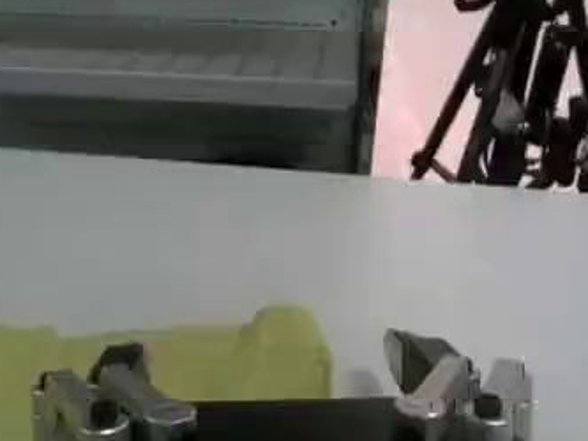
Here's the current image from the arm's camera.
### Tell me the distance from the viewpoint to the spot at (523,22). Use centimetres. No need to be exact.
86

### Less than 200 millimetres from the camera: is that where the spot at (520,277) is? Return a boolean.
False

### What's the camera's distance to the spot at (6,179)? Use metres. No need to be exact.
0.38

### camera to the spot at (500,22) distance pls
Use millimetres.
918

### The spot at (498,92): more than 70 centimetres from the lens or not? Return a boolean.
True

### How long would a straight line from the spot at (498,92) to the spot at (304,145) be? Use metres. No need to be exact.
0.43

